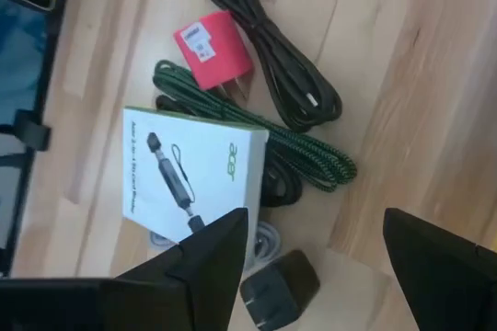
In the camera view, which side of the red charger, right or left, faces toward the gripper? Answer: right
Is the gripper's left side, from the camera's view, the side facing the red charger? Answer: yes
Suppose a haze effect is added that grows stronger toward the bottom of the picture; which of the small black cube at (280, 287) or the red charger looks hazier? Answer: the small black cube
